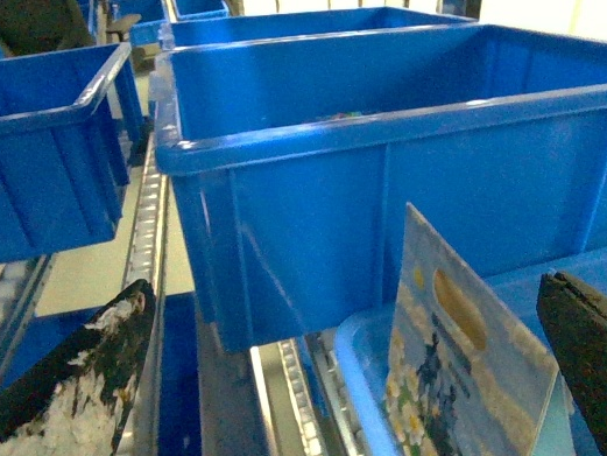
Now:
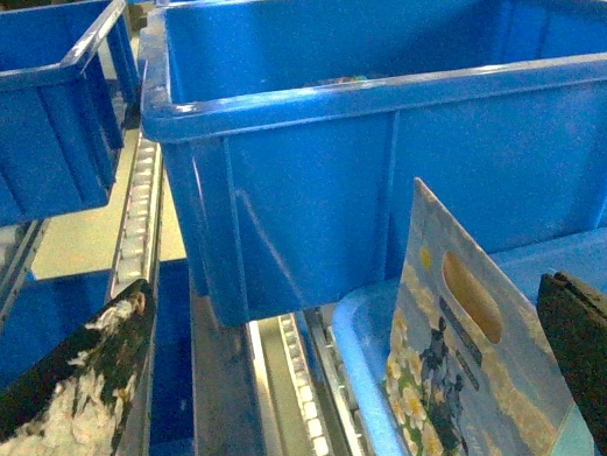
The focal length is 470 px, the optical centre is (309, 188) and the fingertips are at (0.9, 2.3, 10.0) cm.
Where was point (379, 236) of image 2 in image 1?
[376, 263]
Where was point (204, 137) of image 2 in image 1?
[211, 170]
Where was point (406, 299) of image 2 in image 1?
[402, 318]
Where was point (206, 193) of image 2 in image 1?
[213, 222]
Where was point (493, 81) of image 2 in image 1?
[480, 114]
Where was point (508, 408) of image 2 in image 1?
[495, 411]
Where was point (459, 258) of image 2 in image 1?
[447, 273]
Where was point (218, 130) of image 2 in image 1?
[224, 163]
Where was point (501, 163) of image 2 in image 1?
[489, 191]
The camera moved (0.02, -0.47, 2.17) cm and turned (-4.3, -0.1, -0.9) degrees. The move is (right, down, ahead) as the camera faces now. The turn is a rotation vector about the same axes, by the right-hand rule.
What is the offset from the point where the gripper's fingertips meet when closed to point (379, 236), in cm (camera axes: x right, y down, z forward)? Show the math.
Match in image 1: (376, 263)
Lens distortion: small
Corrected for the turn = (376, 263) rotated by (4.3, 0.1, 0.9) degrees = (375, 228)
Shift in y = 228 - 236 = -8 px, too small to triangulate
Depth by eye: about 32.7 cm
Right of the camera = (x - centre x) * depth / focal length = (379 - 309) * 32.7 / 470 = 4.9 cm
Down from the camera = (y - centre y) * depth / focal length = (236 - 188) * 32.7 / 470 = 3.3 cm
From the fingertips = (right, down, depth) - fingertips = (4.9, 3.3, 32.7) - (0.9, 2.3, 10.0) = (4.0, 1.0, 22.7) cm
Between the fingers? no
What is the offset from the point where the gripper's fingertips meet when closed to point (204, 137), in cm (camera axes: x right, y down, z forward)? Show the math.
Match in image 1: (211, 170)
Lens distortion: small
Corrected for the turn = (211, 170) rotated by (4.3, 0.1, 0.9) degrees = (212, 133)
Shift in x = 212 - 204 = 8 px, too small to triangulate
Depth by eye: about 24.7 cm
Right of the camera = (x - centre x) * depth / focal length = (204 - 309) * 24.7 / 470 = -5.5 cm
Down from the camera = (y - centre y) * depth / focal length = (137 - 188) * 24.7 / 470 = -2.7 cm
From the fingertips = (right, down, depth) - fingertips = (-5.5, -2.7, 24.7) - (0.9, 2.3, 10.0) = (-6.4, -5.0, 14.7) cm
Between the fingers? no
